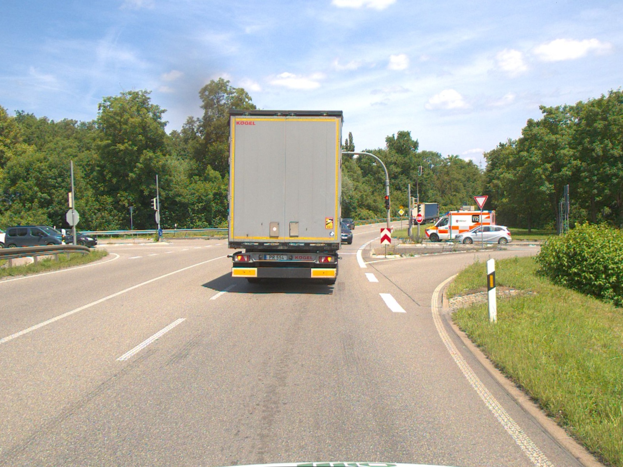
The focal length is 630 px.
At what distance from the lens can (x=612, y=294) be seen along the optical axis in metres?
14.2

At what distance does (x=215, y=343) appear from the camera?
27.7 ft

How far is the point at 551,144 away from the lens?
60.4 m

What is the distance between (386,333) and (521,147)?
5828cm

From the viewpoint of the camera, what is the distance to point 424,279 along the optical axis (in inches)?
732

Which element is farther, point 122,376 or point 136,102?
point 136,102

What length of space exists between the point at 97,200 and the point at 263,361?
65.1m

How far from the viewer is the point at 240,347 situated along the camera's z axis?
8157 mm

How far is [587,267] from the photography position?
14.5 meters

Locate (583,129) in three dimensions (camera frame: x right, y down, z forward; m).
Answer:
(26.63, -9.68, 61.33)

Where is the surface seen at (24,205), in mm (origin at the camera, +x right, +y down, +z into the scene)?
(-32318, -2985, 70847)

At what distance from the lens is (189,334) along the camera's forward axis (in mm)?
9039

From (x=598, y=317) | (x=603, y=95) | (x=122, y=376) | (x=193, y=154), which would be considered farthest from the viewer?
(x=193, y=154)

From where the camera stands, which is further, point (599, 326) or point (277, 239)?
point (277, 239)

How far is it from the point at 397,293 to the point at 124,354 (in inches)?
330

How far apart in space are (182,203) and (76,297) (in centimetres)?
5736

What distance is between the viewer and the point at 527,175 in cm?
6120

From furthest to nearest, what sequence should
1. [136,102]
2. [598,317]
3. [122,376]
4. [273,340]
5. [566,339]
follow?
1. [136,102]
2. [598,317]
3. [273,340]
4. [566,339]
5. [122,376]

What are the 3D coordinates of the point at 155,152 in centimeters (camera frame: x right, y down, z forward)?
(-1683, -837, 6800)

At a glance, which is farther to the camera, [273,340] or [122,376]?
[273,340]

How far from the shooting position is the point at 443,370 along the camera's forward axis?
6899 millimetres

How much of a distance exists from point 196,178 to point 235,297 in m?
63.6

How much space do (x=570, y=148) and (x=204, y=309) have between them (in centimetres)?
5676
